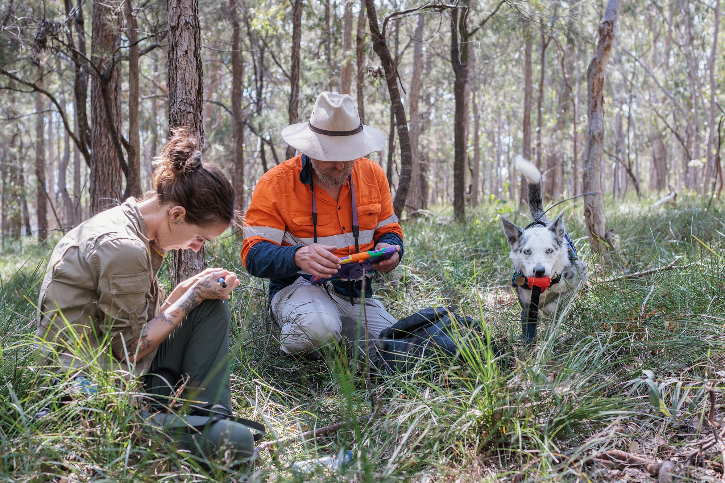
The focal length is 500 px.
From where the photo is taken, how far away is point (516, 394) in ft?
6.66

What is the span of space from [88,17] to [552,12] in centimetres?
1079

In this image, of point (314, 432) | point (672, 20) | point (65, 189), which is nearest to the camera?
point (314, 432)

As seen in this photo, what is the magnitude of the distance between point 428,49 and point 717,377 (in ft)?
45.1

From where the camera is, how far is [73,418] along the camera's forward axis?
1.91m

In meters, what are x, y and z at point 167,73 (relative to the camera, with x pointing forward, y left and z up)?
(3.51, 1.38, 1.19)

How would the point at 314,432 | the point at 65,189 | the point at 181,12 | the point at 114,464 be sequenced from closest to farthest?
the point at 114,464 < the point at 314,432 < the point at 181,12 < the point at 65,189

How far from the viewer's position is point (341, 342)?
3271 millimetres

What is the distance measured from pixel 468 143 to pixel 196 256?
23.2 metres

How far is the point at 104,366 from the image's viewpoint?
185 centimetres

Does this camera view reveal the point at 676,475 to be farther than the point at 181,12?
No

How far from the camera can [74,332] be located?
1843 mm

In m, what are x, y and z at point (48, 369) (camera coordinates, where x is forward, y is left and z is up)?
(2.00, 1.26, -0.51)

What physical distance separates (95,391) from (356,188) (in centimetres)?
212

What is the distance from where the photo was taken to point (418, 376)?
2.55 meters

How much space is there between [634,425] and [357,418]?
122 cm

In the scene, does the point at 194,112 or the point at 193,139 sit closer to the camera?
the point at 193,139

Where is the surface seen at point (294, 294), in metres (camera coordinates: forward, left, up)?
(3.33, 0.46, -0.35)

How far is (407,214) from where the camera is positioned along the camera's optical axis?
353 inches

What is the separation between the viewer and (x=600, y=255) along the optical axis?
15.0ft

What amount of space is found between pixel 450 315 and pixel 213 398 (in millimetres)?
1204

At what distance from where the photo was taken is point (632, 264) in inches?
178
